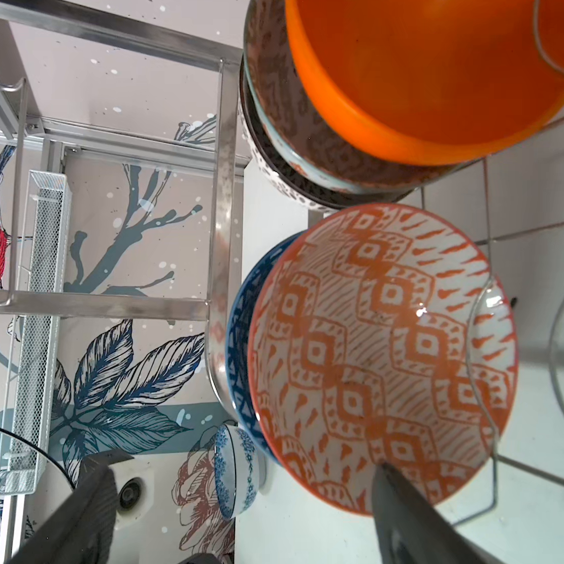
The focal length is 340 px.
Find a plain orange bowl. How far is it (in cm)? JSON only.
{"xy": [434, 64], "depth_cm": 13.7}
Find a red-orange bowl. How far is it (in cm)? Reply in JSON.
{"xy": [380, 355], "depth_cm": 18.5}
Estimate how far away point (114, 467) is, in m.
0.224
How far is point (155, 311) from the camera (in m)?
0.197
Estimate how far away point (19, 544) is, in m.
0.555
